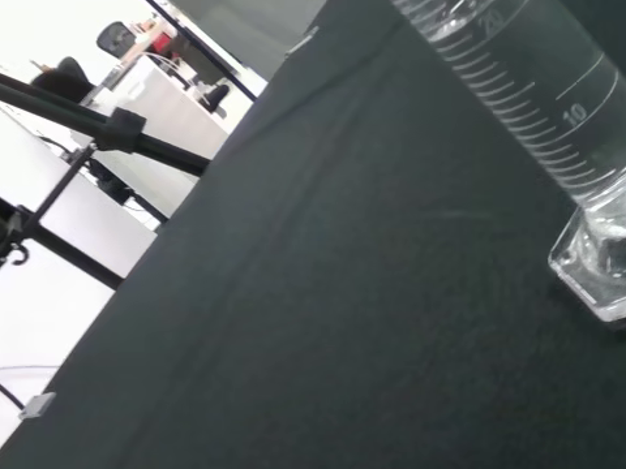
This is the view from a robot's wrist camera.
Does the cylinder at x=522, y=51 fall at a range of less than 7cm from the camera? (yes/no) no
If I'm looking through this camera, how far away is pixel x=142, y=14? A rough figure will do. around 601cm
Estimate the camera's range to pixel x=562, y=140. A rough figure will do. around 17cm
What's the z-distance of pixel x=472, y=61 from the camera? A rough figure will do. around 16cm
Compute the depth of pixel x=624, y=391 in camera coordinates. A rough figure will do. around 17cm
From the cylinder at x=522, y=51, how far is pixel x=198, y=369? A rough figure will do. around 25cm
